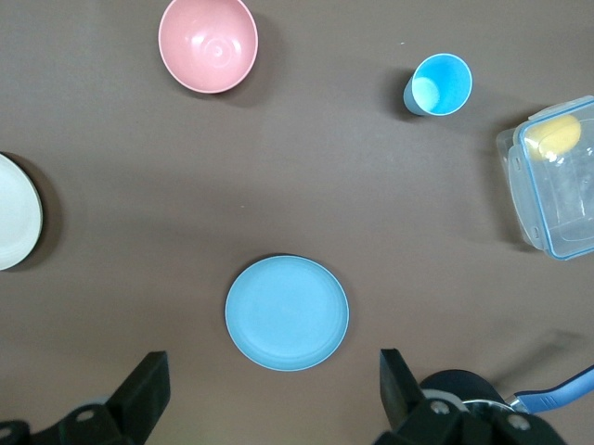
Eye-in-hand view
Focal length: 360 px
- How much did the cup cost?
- I can't tell the cup's price from a photo.
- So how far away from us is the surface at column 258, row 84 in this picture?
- 54.1 cm
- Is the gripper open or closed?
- It's open.
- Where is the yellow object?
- The yellow object is in the clear container with the light blue rim.
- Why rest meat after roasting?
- Resting lets the meat hold on to more of its juices when it's cut.
